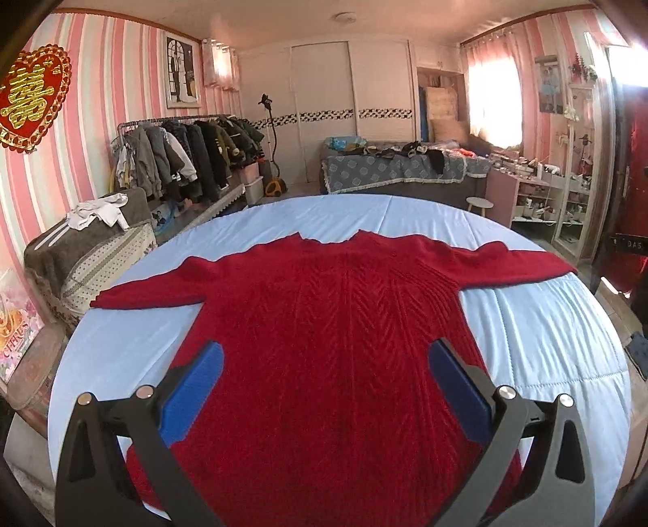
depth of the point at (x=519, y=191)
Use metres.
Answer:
1.702 m
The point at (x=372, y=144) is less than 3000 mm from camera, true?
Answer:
Nope
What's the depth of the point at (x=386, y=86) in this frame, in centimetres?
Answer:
321.5 cm
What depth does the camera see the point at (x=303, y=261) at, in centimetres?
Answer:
47.9 cm
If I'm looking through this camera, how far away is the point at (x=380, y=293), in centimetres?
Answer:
37.7 cm
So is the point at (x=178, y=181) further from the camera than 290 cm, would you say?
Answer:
Nope
